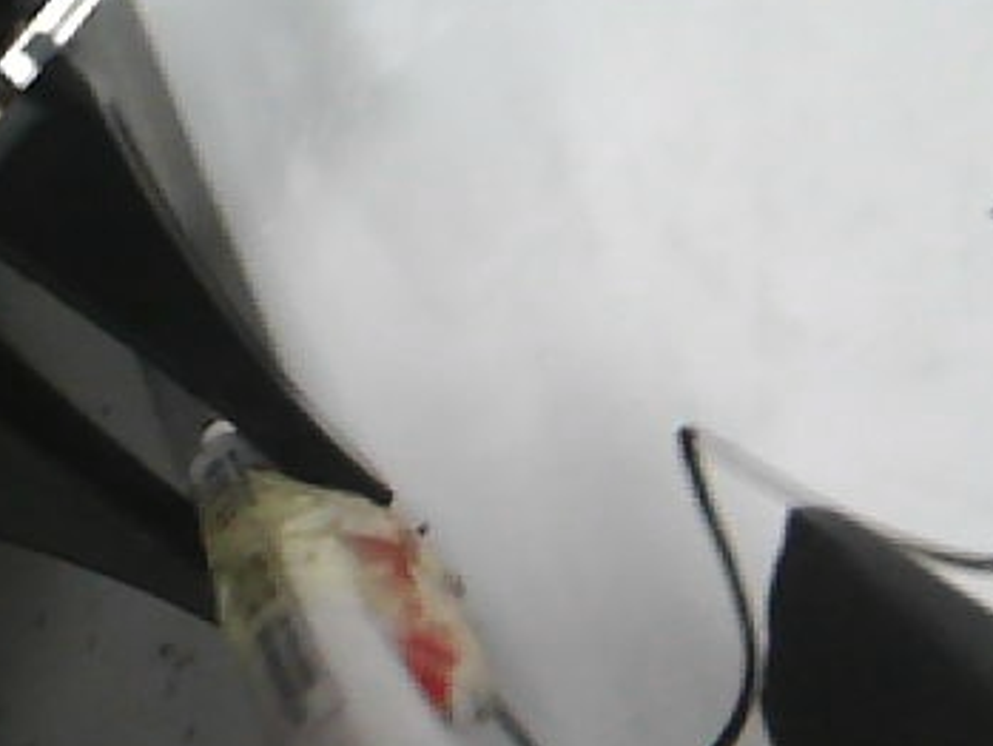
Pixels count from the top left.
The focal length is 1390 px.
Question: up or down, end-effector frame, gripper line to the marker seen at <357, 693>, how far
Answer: Down by 0.7 cm

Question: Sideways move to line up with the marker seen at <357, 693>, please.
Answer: Right by 0.5 cm

